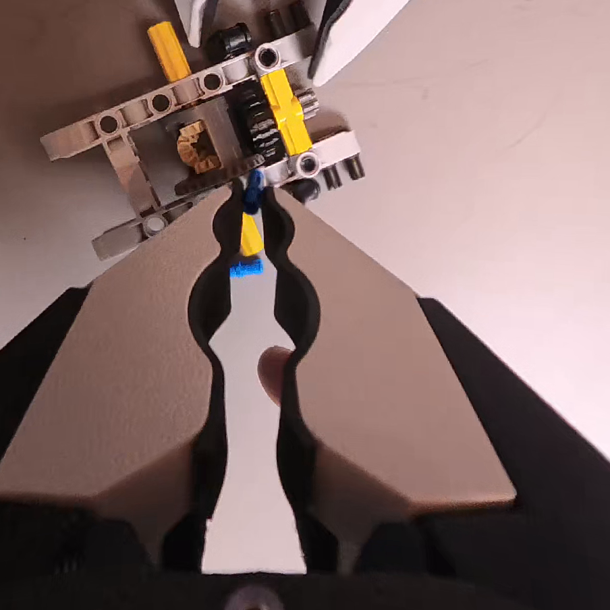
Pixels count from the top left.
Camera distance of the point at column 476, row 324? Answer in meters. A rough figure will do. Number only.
0.20
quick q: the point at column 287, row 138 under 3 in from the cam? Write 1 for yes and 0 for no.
0
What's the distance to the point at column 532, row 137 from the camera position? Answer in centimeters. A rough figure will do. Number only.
17
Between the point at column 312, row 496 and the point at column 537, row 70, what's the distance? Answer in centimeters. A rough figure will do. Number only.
15
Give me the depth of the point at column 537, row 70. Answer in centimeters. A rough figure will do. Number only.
16
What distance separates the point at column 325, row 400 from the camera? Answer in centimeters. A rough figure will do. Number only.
8
